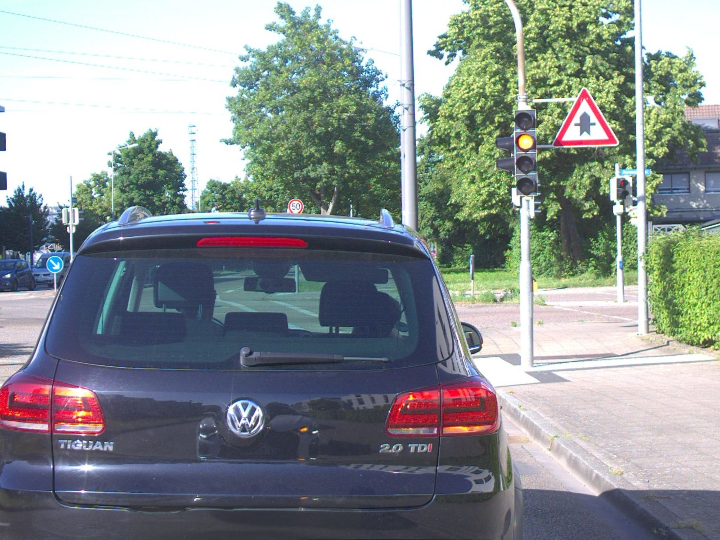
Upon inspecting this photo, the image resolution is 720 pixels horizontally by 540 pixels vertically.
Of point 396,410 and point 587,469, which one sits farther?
point 587,469

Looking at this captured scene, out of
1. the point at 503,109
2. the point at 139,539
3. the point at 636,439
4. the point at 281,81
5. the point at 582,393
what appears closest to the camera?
the point at 139,539

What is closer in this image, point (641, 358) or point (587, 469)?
point (587, 469)

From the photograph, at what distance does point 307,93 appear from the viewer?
67.9 m

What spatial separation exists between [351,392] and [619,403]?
10041mm

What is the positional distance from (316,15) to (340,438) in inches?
2615

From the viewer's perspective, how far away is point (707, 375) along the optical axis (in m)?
17.5

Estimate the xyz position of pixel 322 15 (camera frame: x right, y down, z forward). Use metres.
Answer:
(-1.70, -11.45, 69.73)

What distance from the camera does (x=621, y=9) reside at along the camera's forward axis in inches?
1945

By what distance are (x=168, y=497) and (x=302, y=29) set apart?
64788 mm

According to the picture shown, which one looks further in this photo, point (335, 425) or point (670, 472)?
point (670, 472)

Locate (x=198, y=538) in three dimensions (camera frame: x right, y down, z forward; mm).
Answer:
(-504, 831, 4799)

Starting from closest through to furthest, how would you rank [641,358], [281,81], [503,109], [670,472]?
[670,472] < [641,358] < [503,109] < [281,81]

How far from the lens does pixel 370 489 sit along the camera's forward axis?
475cm

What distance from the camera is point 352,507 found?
4.67 m

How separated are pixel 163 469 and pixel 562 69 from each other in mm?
45179

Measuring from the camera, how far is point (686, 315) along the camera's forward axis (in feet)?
71.7

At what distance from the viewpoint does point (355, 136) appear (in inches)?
2756

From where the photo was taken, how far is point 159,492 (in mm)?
4678

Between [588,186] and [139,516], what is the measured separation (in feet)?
149

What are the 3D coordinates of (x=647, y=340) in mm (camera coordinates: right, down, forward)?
(4236, 1039, 22794)

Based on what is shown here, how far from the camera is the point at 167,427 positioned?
464cm

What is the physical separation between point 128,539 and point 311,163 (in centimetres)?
6316
